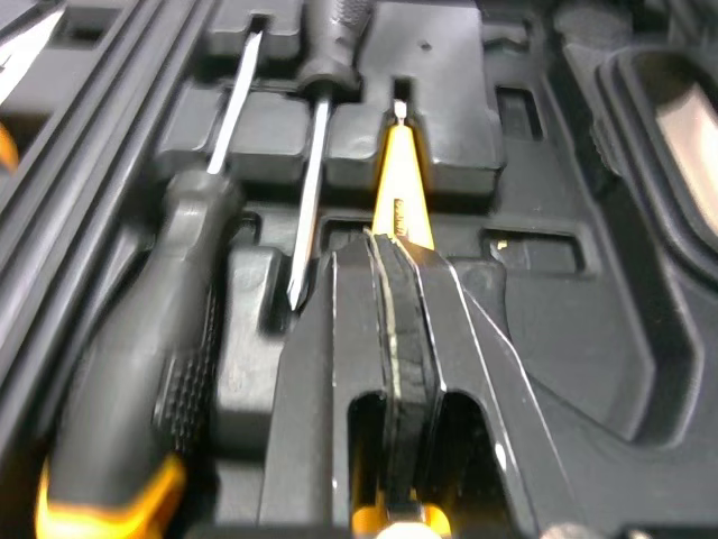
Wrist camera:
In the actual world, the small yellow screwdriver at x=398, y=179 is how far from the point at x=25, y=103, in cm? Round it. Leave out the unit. 11
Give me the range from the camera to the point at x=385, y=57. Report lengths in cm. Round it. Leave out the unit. 16
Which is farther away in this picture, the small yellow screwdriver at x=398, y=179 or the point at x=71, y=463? small yellow screwdriver at x=398, y=179
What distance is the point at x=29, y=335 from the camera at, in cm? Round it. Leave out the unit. 9
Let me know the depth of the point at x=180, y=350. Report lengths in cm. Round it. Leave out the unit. 9
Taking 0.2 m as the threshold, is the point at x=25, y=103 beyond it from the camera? no
